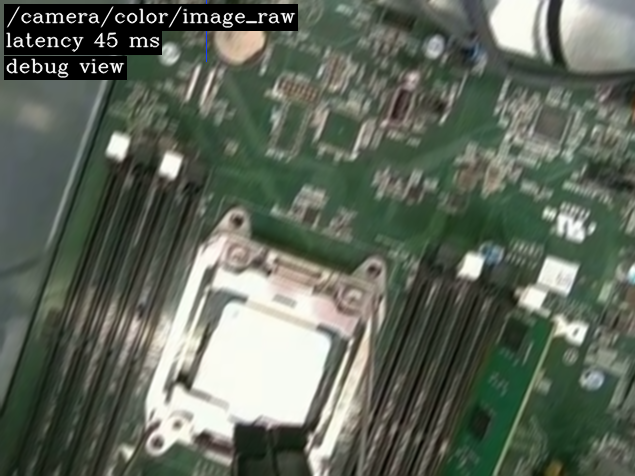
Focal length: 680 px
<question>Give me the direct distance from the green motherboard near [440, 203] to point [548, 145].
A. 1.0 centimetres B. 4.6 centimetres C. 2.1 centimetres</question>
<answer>B</answer>
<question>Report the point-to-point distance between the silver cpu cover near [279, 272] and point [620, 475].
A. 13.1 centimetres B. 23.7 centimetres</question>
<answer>A</answer>
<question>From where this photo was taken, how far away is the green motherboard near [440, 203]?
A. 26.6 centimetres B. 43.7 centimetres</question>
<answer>A</answer>
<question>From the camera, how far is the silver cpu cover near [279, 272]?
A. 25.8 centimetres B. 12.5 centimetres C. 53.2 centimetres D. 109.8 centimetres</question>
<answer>A</answer>
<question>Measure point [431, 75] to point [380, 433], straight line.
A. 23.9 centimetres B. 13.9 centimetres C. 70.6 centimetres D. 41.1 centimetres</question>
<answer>B</answer>
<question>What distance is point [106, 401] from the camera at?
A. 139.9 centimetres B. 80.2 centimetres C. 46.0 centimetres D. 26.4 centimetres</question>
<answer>D</answer>
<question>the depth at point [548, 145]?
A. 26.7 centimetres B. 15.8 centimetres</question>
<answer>A</answer>
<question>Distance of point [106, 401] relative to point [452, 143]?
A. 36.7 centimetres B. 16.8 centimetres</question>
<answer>B</answer>
